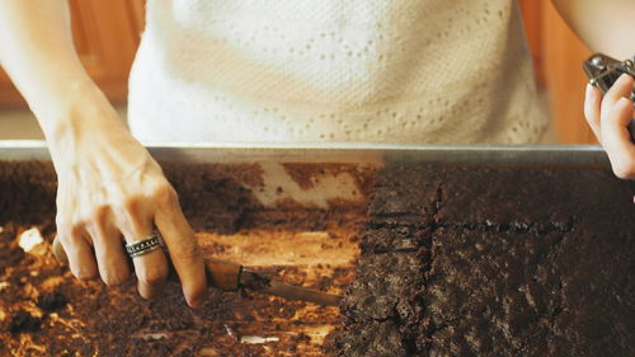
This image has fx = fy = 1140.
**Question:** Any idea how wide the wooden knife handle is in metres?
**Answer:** roughly 0.020 m

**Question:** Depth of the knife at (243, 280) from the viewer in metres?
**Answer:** roughly 0.848 m

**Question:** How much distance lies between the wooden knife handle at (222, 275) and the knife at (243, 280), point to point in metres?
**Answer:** roughly 0.021 m

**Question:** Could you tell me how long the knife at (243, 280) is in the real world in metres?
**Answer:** roughly 0.217 m

